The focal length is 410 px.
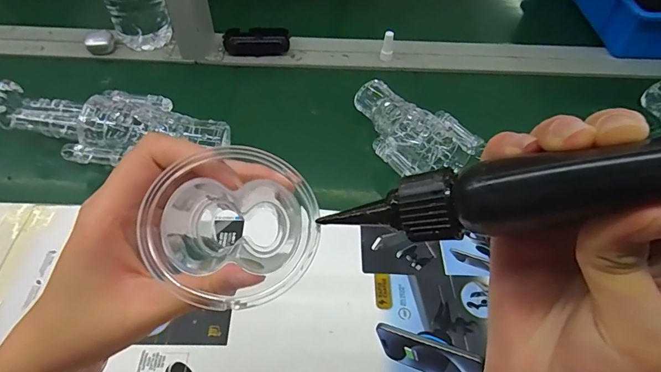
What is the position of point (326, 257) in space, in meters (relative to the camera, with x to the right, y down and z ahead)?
(-0.004, 0.080, 0.462)

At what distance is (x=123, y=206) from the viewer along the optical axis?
0.572 feet

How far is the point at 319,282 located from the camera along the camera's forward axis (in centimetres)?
44.4

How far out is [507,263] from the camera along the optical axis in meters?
0.171

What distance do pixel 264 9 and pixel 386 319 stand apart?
78.2cm

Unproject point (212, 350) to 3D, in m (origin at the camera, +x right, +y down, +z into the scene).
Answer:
(-0.115, 0.161, 0.404)

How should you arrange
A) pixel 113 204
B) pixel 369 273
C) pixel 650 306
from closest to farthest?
pixel 650 306 → pixel 113 204 → pixel 369 273

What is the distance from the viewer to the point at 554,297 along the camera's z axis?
0.163 meters

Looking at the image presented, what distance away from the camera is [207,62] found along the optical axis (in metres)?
0.694

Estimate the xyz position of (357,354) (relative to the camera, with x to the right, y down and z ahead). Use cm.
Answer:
(2.7, 16.7, 40.9)

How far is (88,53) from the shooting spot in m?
0.699

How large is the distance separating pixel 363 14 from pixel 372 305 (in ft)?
2.491

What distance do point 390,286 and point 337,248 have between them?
0.072 meters

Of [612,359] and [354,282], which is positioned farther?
[354,282]

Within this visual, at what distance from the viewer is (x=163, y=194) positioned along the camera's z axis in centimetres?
17.0

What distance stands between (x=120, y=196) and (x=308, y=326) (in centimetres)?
28.6

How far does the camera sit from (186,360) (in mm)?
399

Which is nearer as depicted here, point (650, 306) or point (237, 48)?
point (650, 306)

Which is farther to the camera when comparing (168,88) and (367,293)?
(168,88)

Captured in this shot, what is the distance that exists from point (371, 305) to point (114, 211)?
1.051 feet

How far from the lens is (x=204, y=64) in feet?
2.281

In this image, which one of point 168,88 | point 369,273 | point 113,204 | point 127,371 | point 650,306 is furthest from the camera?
point 168,88
